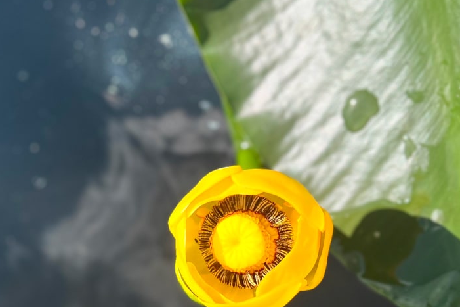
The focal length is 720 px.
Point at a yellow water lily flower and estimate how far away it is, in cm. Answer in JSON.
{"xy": [250, 241], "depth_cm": 18.5}
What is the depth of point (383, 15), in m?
0.215
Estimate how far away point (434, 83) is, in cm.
20.9
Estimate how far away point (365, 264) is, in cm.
22.7
